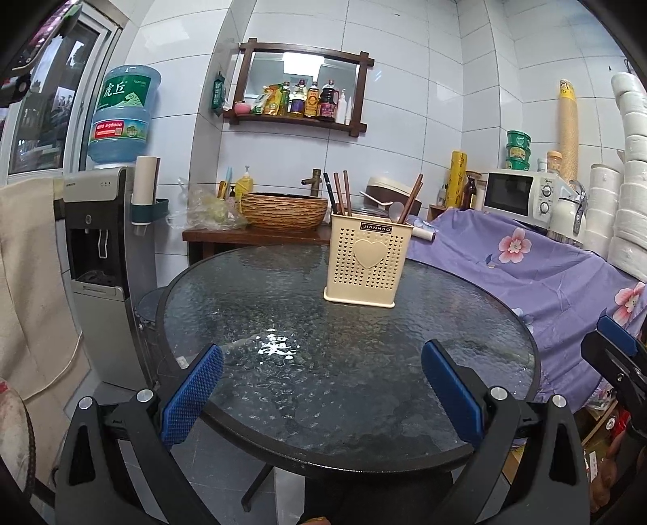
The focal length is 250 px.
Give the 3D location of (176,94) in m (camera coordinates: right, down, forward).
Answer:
(-0.608, -0.733, 0.691)

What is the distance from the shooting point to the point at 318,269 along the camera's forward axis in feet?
2.004

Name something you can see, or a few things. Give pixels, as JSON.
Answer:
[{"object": "spoon", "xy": [398, 213]}]

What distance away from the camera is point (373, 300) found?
0.447m

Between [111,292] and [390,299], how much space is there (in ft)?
2.987

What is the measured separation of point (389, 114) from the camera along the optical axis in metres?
1.218

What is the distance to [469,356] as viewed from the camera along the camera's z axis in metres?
0.317

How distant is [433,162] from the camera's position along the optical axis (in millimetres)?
1352

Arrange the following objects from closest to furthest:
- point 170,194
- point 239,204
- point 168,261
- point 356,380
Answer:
point 356,380 < point 170,194 < point 168,261 < point 239,204

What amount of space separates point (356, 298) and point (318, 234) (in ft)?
2.005

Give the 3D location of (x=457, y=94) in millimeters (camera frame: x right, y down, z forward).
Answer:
(923, -1216, 1192)

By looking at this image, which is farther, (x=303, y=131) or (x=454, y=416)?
(x=303, y=131)

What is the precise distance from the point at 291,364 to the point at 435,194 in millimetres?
1506

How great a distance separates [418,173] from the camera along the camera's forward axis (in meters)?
1.367

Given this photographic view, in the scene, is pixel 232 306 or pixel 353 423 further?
pixel 232 306

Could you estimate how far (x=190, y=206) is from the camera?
868 millimetres

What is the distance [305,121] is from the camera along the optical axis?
111.9 cm

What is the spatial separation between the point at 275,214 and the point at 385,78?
44.04 inches
